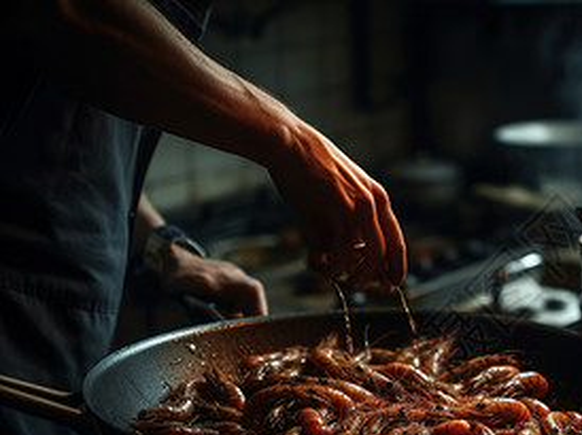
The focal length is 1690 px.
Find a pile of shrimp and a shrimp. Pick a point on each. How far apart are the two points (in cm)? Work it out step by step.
Pile of shrimp: at (364, 408), depth ≈ 123.3 cm
Shrimp: at (183, 433), depth ≈ 117.5 cm
Difference across the image ≈ 12.3 cm
Depth difference = 123.3 - 117.5 = 5.8 cm
Distance = sqrt(difference across the image^2 + depth difference^2) = sqrt(12.3^2 + 5.8^2) = 13.6 cm
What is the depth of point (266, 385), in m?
1.241
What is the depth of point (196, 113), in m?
1.143
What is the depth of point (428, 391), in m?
1.262
